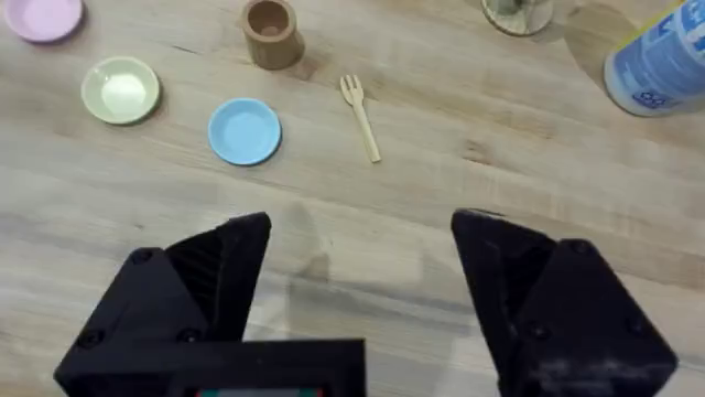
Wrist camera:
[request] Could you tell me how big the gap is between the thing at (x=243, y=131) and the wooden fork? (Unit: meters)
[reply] 0.08 meters
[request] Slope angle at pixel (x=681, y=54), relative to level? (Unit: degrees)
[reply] 87 deg
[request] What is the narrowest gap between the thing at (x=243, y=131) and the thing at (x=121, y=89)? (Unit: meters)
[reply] 0.06 meters
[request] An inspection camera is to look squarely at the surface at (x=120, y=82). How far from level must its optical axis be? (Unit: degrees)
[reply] 88 deg
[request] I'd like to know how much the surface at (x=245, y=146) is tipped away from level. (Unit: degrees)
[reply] 3 deg
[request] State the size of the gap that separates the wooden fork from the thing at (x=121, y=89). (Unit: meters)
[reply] 0.20 meters
